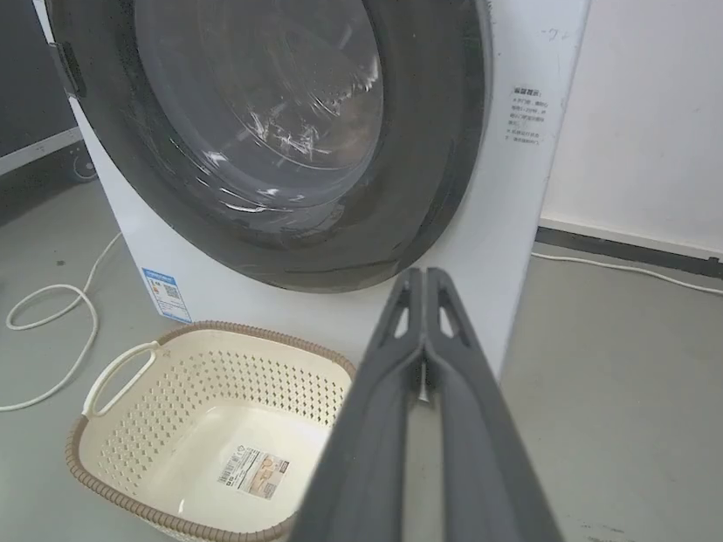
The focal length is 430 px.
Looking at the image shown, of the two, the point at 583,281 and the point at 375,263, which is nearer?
the point at 375,263

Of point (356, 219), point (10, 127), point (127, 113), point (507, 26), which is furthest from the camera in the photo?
point (10, 127)

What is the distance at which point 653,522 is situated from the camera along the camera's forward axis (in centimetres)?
51.4

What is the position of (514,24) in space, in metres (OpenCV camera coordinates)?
(0.118, -0.192, 0.311)

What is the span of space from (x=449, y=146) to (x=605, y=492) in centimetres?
52.7

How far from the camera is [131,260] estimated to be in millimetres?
1029

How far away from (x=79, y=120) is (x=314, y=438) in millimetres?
542

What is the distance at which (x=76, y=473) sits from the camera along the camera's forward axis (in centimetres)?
46.8

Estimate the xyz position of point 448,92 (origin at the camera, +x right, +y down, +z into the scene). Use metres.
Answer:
(0.066, -0.137, 0.319)

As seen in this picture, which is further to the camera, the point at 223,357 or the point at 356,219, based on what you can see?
the point at 223,357

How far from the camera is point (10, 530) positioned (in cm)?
57.8

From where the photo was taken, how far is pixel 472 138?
32.9 centimetres

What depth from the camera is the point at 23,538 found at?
1.869 ft

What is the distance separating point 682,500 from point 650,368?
23.1 centimetres

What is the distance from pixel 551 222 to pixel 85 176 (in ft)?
4.390

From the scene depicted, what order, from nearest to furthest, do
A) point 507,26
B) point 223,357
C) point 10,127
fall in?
1. point 507,26
2. point 223,357
3. point 10,127

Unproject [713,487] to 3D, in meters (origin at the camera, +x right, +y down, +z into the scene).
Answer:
(0.490, 0.305, 0.537)

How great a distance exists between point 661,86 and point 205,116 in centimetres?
77.1

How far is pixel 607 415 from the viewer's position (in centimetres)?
63.7

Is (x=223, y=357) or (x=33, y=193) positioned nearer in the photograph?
(x=223, y=357)

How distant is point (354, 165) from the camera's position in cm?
48.2

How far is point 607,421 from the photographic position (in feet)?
2.069

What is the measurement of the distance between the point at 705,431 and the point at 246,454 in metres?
0.691
